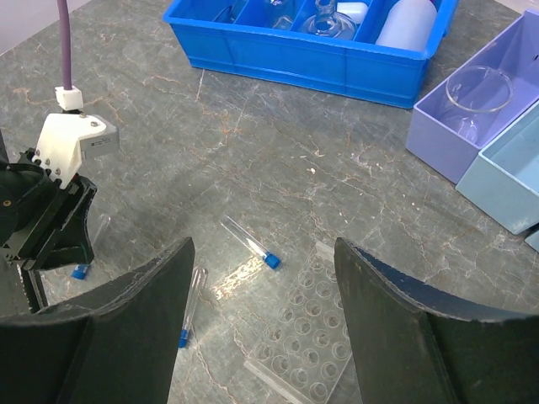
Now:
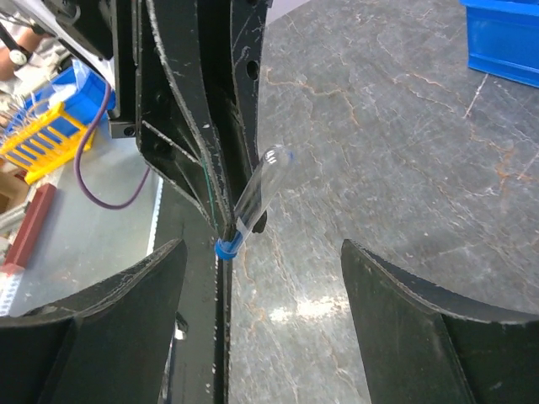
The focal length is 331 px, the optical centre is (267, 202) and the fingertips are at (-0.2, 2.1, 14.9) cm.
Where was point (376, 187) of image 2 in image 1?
[148, 164]
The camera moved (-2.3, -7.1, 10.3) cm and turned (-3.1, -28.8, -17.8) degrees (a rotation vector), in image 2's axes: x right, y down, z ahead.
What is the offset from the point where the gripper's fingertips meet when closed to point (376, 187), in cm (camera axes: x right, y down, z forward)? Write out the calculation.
In image 1: (148, 164)
Lens distortion: small
Without the rotation = (148, 164) rotated by (3.1, 28.8, 17.8) degrees = (336, 139)
Parallax in y = 139 - 187 = -48 px
Pixels from centre = 139 - 202 = -63 px
Depth = (focal length * move down - pixels from centre * move ahead) / parallax = (331 * (-7.1) - (-63) * 10.3) / (-48) = (-2350.1 - (-648.9)) / (-48) = -1701.2 / (-48) = 35.4 cm
Right of the camera = (x - centre x) * depth / focal length = (376 - 267) * 35.4 / 331 = 11.7 cm
Down from the camera = (y - centre y) * depth / focal length = (187 - 202) * 35.4 / 331 = -1.6 cm
From the fingertips = (right, down, depth) - fingertips = (11.7, -1.6, 35.4) - (-0.2, 2.1, 14.9) = (11.9, -3.7, 20.5) cm
Between the fingers? no
